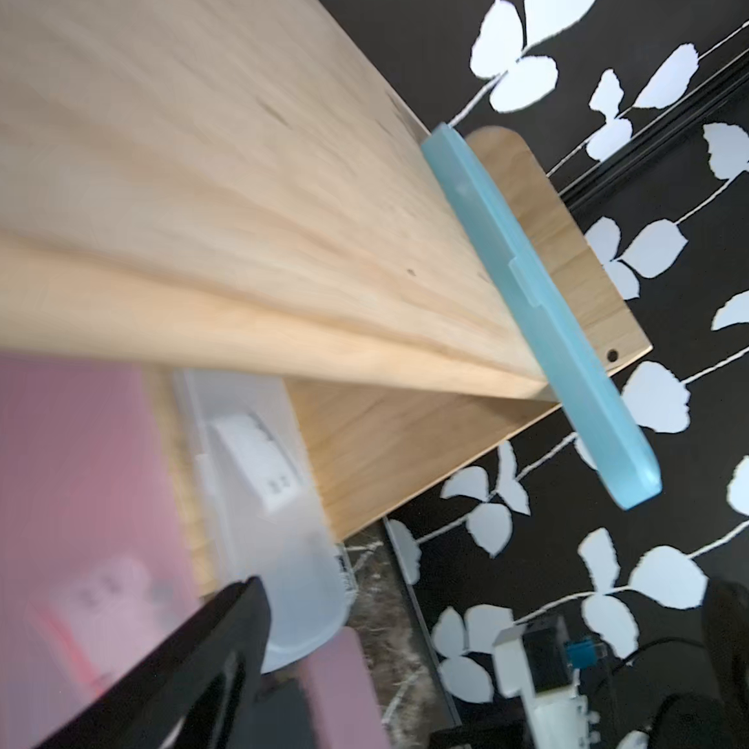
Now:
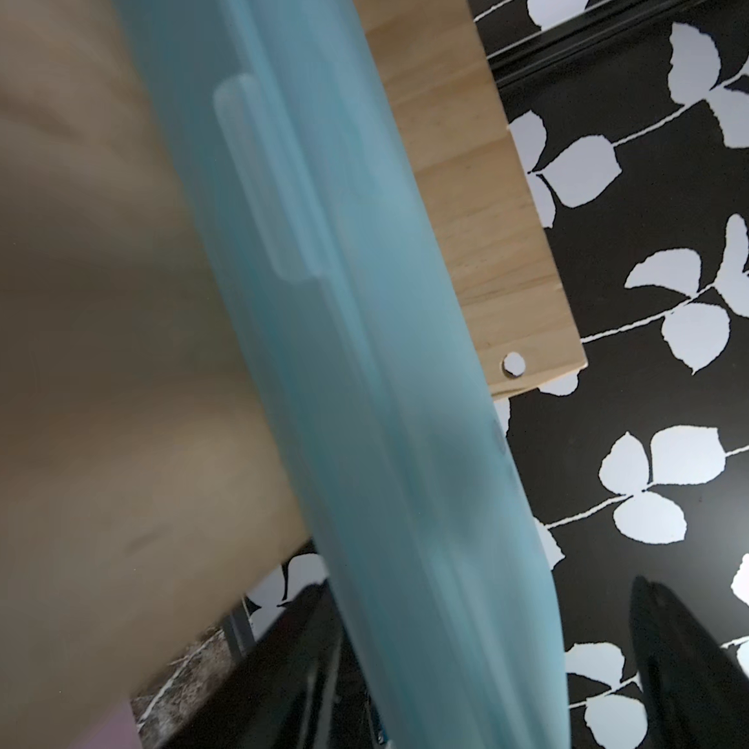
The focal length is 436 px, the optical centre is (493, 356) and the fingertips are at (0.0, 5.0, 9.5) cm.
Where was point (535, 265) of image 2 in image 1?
[614, 303]
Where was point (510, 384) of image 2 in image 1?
[612, 365]
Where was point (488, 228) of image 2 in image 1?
[587, 291]
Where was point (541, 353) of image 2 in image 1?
[626, 345]
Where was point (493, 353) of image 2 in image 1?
[599, 350]
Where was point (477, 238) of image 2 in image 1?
[582, 297]
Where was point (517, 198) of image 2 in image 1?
[599, 274]
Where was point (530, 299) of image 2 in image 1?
[615, 320]
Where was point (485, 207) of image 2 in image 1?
[584, 281]
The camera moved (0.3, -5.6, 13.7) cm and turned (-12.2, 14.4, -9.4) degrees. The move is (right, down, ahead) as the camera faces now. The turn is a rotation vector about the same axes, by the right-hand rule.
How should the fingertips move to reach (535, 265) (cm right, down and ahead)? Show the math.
Match in image 1: (614, 303)
Lens distortion: small
With the camera's turn undone = (614, 303) rotated by (12.2, -14.4, 9.4) degrees = (519, 221)
Disparity in y = 221 − 265 = -44 px
Pixels from centre = 221 − 356 = -135 px
Depth = (focal length × move down − pixels from centre × move ahead) ÷ disparity = (436 × (-5.6) − (-135) × 13.7) ÷ (-44) = (-2441.6 − (-1849.5)) ÷ (-44) = -592.1 ÷ (-44) = 13.5 cm
Right of the camera ≈ 1.3 cm
Down from the camera ≈ -2.6 cm
From the fingertips = (right, down, depth) − fingertips = (1.3, -2.6, 13.5) − (0.0, 5.0, 9.5) = (1.3, -7.6, 4.0) cm
Between the fingers? no
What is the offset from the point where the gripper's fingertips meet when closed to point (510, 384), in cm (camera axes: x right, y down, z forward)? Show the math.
Match in image 1: (612, 365)
Lens distortion: small
With the camera's turn undone = (612, 365) rotated by (12.2, -14.4, 9.4) degrees = (505, 283)
Disparity in y = 283 − 384 = -101 px
Pixels from centre = 283 − 356 = -73 px
Depth = (focal length × move down − pixels from centre × move ahead) ÷ disparity = (436 × (-5.6) − (-73) × 13.7) ÷ (-101) = (-2441.6 − (-1000.1)) ÷ (-101) = -1441.5 ÷ (-101) = 14.3 cm
Right of the camera = (x − centre x) × depth ÷ focal length = (510 − 493) × 14.3 ÷ 436 = 0.6 cm
Down from the camera = (y − centre y) × depth ÷ focal length = (384 − 356) × 14.3 ÷ 436 = 0.9 cm
From the fingertips = (right, down, depth) − fingertips = (0.6, 0.9, 14.3) − (0.0, 5.0, 9.5) = (0.6, -4.1, 4.8) cm
Between the fingers? no
